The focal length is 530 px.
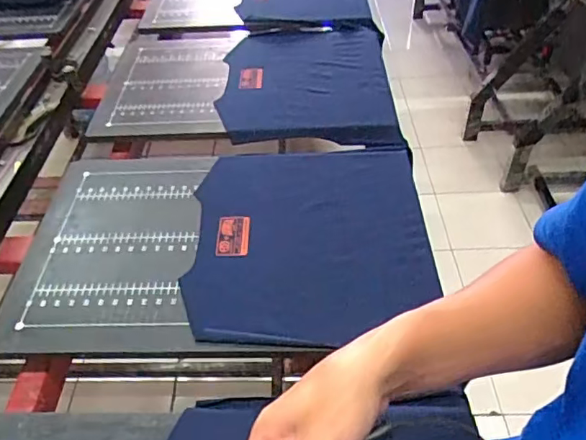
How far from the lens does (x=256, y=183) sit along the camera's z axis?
2.983 feet

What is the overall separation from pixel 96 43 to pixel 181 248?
0.781 m

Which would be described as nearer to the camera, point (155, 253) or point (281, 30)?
point (155, 253)

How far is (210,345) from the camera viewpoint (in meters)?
0.672

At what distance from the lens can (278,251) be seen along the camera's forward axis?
2.613 feet

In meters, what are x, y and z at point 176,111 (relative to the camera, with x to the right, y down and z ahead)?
(-0.243, -0.228, 1.109)

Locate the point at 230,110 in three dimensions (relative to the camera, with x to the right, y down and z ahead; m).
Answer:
(-0.130, -0.228, 1.107)

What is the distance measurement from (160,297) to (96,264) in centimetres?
12.8

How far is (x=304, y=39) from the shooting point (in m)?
1.304

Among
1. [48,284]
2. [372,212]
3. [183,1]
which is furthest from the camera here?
[183,1]

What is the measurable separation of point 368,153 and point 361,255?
0.822 ft

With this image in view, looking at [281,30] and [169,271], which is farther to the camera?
[281,30]

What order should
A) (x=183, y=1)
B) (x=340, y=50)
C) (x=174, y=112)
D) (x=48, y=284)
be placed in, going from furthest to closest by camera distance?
(x=183, y=1)
(x=340, y=50)
(x=174, y=112)
(x=48, y=284)

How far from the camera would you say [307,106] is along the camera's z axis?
1104 mm

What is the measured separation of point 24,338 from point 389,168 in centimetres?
63.2

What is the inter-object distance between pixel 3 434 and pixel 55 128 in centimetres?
63.3

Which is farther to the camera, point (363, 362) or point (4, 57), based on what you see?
point (4, 57)

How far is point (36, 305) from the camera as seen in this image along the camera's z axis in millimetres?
729

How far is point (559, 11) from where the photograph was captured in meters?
2.358

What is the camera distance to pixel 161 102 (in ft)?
3.732

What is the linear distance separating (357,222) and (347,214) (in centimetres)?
2.1

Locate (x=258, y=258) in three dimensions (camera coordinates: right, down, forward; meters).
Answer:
(-0.051, 0.058, 0.789)

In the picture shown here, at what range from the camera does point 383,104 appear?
110.7 cm
